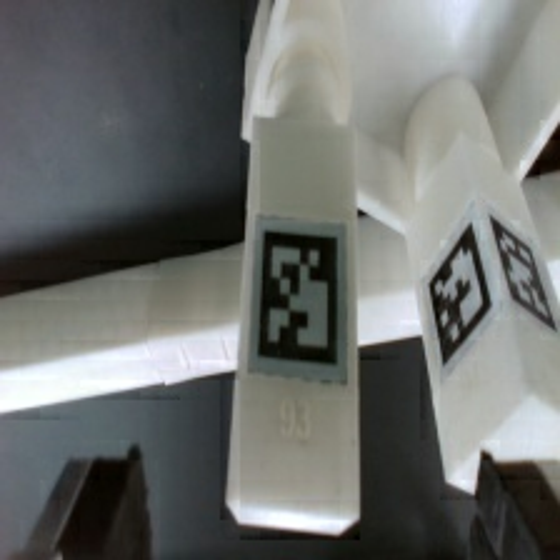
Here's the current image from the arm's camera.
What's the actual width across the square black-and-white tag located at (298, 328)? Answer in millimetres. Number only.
24
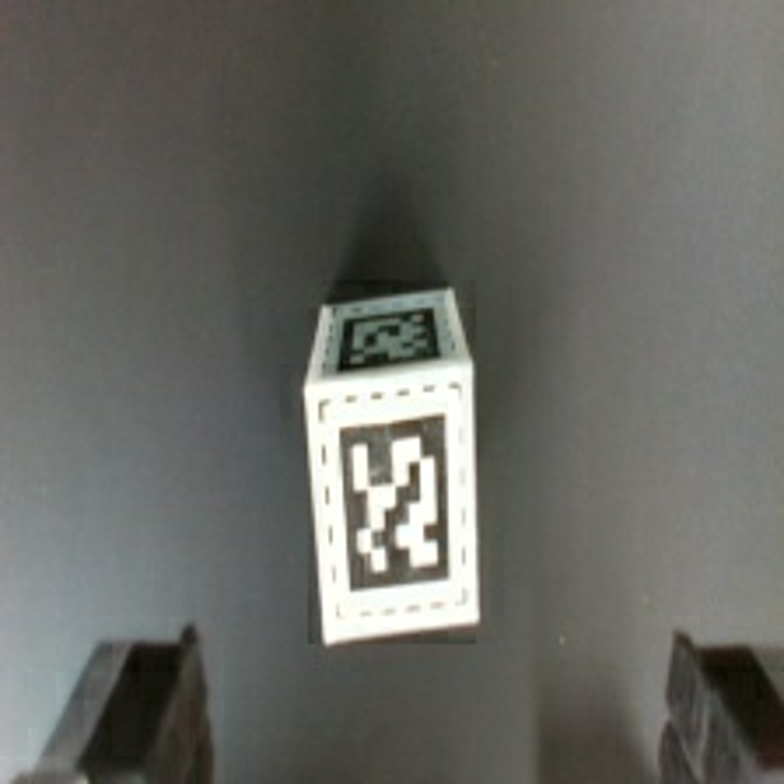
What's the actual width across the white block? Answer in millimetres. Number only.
30
